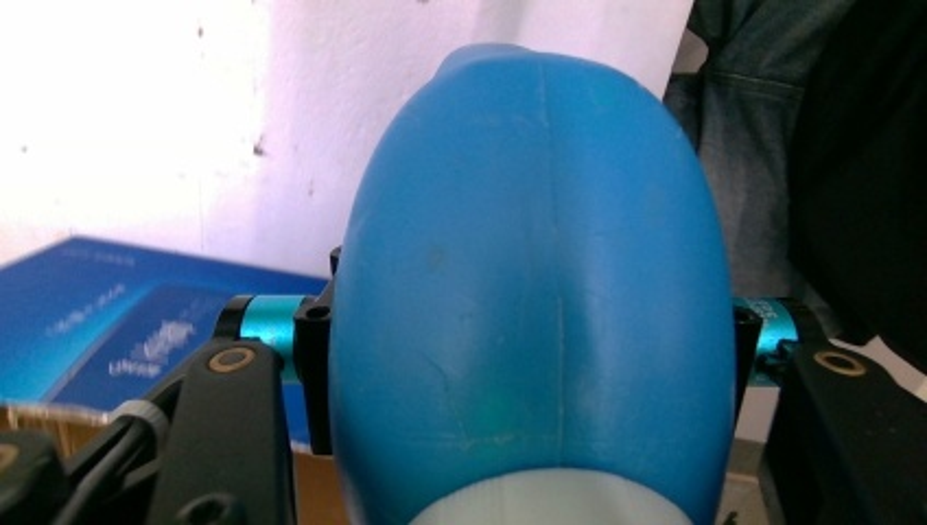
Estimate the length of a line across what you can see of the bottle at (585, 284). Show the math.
Actual size ≈ 5.9 cm
Edges: (335, 284), (729, 284)
Size in pixels = 729 - 335 = 394 px
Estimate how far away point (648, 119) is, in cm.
7.5
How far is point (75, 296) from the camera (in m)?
0.271
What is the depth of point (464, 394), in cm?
6.2
